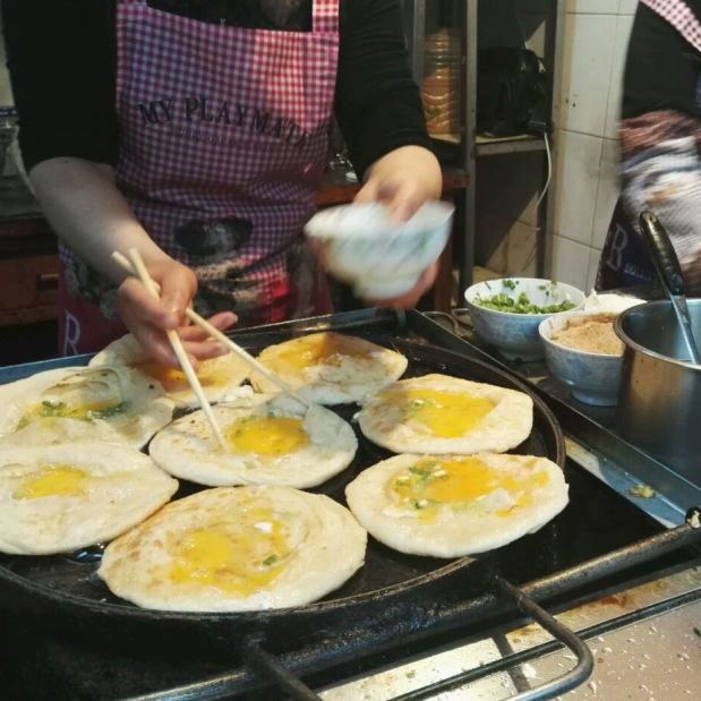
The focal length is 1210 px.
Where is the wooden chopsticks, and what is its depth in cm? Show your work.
Position in the image: (177, 345)
Edges: (131, 248), (227, 450)
Span in pixels = sqrt((227 - 131)^2 + (450 - 248)^2) = 224 px
Real span: about 18.7 cm
Depth = focal length * real span / span in pixels = 1210 * 18.7 / 224 = 101.0 cm
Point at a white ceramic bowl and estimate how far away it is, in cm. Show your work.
Position in the image: (381, 245)
Edges: (307, 234), (446, 241)
Span in pixels = sqrt((446 - 307)^2 + (241 - 234)^2) = 139 px
Real span: about 10.9 cm
Depth = focal length * real span / span in pixels = 1210 * 10.9 / 139 = 94.9 cm
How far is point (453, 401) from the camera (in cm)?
107.7
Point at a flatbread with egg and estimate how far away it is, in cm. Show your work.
Position in the image: (236, 550)
Edges: (100, 566), (365, 537)
Span in pixels = sqrt((365 - 100)^2 + (566 - 537)^2) = 267 px
Real span: about 19.7 cm
Depth = focal length * real span / span in pixels = 1210 * 19.7 / 267 = 89.3 cm
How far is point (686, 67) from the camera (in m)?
1.229
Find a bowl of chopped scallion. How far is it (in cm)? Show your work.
Position in the image: (518, 311)
Edges: (472, 323), (583, 297)
Span in pixels = sqrt((583 - 472)^2 + (323 - 297)^2) = 114 px
Real span: about 11.3 cm
Depth = focal length * real span / span in pixels = 1210 * 11.3 / 114 = 119.9 cm
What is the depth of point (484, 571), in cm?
82.2
